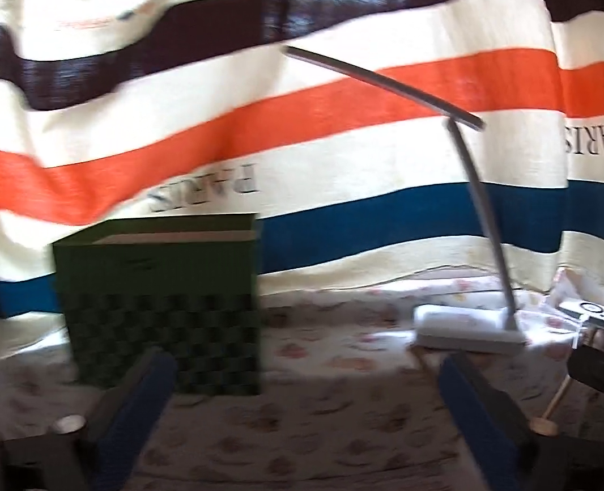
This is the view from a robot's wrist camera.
* **the spot at 359,104 depth value (centimeters):** 36.7
* **the spot at 427,295 camera distance (centimeters):** 43.0
* **the spot at 502,404 camera distance (centimeters):** 7.3
* **the spot at 74,49 range from camera (centimeters):** 28.0
